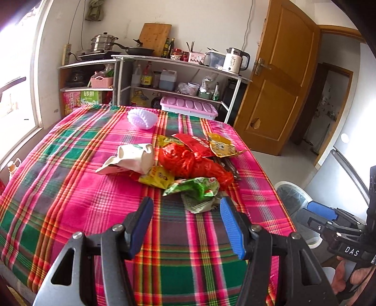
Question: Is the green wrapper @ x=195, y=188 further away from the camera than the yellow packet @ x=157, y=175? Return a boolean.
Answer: false

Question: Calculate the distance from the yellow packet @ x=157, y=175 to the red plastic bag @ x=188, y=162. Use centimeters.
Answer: 5.3 centimeters

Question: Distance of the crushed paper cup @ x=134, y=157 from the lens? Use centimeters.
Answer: 19.2 centimeters

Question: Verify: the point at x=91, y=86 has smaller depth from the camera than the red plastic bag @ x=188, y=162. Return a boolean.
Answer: false

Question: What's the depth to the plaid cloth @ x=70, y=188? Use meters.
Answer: 0.175 meters

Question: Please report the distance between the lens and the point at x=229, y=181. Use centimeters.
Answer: 23.5 centimeters

